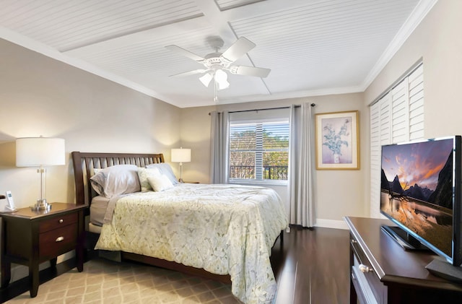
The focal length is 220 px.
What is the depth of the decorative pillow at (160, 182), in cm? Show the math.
Opposite edges: (150, 185), (170, 180)
Actual span ~ 28.9 cm
Span in pixels = sqrt((170 - 150)**2 + (185 - 180)**2) = 21 px
Distance = focal length * actual span / span in pixels = 220 * 28.9 / 21 = 302.8 cm
